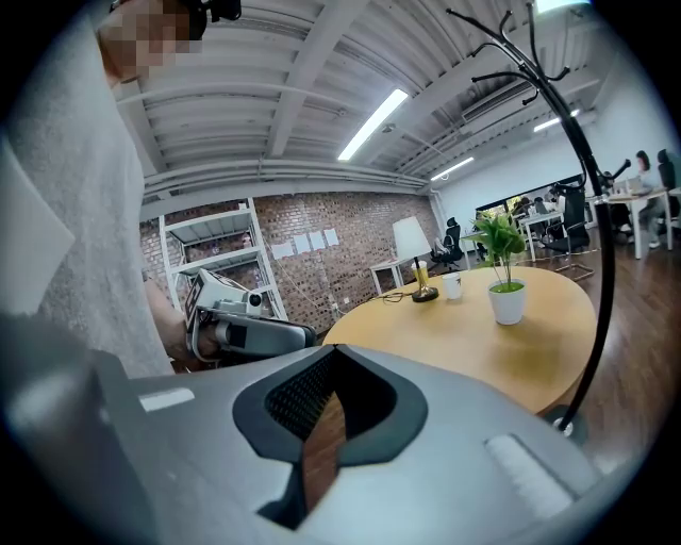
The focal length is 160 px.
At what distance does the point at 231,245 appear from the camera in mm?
2003

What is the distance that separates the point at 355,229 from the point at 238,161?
231.5 cm

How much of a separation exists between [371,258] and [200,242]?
9.728 feet

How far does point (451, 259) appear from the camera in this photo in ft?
9.310

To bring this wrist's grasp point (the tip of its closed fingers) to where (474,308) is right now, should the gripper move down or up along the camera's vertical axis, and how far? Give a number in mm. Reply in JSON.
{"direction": "down", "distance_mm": 91}

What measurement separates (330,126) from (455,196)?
4544 mm

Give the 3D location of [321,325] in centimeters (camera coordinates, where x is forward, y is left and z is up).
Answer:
(252.7, 25.9, -95.3)

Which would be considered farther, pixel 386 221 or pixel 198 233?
pixel 386 221

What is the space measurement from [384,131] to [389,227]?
2277 millimetres

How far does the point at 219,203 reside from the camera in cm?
196.6

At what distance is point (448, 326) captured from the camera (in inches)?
16.61

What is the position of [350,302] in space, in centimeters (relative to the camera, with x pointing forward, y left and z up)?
(286.4, -23.4, -65.2)

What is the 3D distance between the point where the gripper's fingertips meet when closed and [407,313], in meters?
0.623

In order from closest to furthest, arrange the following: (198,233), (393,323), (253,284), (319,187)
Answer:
(393,323), (198,233), (253,284), (319,187)

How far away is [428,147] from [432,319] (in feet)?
13.810

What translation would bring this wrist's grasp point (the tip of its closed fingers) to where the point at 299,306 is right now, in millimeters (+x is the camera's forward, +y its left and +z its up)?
(2296, 582, -551)

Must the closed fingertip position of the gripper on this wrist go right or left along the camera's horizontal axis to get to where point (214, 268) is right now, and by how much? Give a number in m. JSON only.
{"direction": "left", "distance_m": 1.626}

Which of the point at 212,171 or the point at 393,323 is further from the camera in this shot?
the point at 212,171

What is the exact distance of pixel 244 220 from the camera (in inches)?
70.86

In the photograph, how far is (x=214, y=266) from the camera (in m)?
1.699

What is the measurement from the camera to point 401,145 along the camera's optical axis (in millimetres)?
2862

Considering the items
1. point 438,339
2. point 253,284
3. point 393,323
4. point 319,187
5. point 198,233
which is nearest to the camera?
point 438,339

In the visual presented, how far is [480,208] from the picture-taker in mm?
3762

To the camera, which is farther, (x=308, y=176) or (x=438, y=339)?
(x=308, y=176)

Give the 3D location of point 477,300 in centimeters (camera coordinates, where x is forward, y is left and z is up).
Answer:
(48.7, -52.6, -12.8)

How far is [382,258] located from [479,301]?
3.017m

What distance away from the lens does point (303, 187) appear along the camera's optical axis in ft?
8.786
